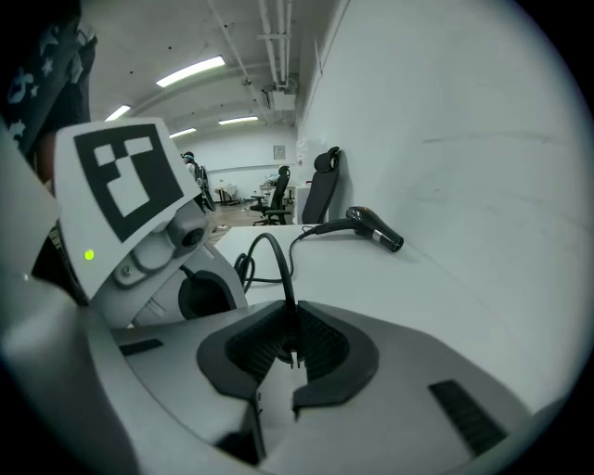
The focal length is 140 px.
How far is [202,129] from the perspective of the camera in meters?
3.947

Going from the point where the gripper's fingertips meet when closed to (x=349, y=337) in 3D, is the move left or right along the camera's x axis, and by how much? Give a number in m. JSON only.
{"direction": "right", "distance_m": 0.032}

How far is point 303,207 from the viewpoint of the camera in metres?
1.452

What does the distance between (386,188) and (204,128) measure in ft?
20.869

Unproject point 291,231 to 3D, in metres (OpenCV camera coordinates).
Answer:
(-0.013, -0.013, 0.500)

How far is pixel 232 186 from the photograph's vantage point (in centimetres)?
487.2

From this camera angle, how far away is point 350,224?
447mm

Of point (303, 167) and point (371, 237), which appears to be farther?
point (303, 167)

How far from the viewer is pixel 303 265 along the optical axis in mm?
305

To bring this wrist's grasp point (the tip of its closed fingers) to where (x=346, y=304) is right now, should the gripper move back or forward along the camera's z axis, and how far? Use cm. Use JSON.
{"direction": "forward", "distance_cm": 9.5}

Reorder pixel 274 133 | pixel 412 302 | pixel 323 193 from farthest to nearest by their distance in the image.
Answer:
pixel 274 133 → pixel 323 193 → pixel 412 302

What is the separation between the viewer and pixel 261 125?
166.42 inches

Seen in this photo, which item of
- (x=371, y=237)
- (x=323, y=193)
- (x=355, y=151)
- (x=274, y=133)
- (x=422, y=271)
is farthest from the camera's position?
(x=274, y=133)

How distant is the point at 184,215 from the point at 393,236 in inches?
16.02

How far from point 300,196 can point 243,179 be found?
13.962 ft

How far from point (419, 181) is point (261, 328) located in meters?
0.495

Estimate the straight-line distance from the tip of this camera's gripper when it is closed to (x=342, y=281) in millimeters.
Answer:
178

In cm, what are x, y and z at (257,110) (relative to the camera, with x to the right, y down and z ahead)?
(-121.9, -400.2, 355.7)

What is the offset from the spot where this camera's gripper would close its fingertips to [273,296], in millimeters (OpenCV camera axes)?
(-31, 51, 119)

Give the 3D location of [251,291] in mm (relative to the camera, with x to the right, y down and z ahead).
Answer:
(-79, 101, 235)

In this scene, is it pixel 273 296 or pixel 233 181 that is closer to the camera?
pixel 273 296

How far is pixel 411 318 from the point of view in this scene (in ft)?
0.521

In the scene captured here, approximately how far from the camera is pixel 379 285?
0.768ft

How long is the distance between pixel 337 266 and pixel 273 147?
17.721 feet

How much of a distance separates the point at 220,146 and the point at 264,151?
173.4cm

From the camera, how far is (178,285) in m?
0.079

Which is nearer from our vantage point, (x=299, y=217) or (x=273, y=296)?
(x=273, y=296)
